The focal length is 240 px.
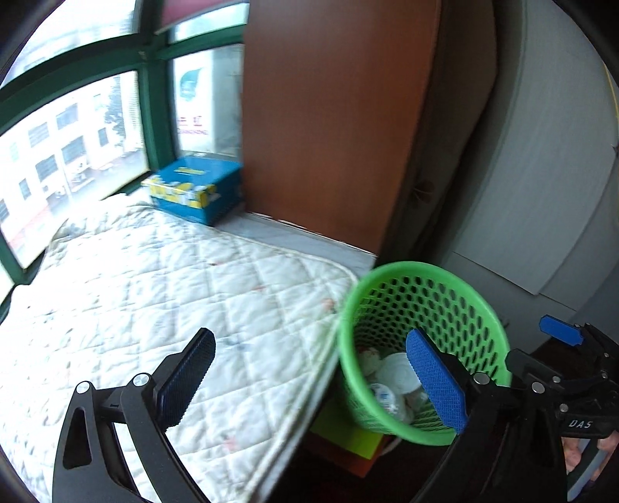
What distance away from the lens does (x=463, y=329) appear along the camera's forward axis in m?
0.340

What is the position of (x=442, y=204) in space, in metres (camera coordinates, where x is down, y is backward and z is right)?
(-0.186, -0.659, 0.425)

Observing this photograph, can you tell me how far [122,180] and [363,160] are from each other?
29.68 inches

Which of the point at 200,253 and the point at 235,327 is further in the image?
the point at 200,253

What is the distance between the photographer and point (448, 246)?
1.980 ft

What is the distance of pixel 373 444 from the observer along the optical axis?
0.344 meters

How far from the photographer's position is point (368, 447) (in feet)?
1.120

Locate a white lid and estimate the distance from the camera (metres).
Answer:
(398, 373), 0.394 metres

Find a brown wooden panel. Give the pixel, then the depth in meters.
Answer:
(329, 116), 0.308 meters

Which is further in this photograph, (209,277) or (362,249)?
(362,249)

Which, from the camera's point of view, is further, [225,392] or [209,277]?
[209,277]

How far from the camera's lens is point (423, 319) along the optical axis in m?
0.403

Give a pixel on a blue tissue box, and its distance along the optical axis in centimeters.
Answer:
(197,189), 41.3 centimeters

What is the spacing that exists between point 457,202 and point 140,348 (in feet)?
2.603

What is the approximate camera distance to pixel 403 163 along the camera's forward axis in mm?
309

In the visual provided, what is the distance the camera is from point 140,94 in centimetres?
45.8

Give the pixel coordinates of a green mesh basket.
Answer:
(387, 271)

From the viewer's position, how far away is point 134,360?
24.8cm

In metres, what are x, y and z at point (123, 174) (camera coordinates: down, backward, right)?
(-0.294, -0.571, -0.613)

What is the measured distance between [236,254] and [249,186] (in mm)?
150

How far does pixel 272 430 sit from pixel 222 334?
5.70 inches

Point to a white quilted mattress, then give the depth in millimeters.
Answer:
[154, 290], 337 millimeters
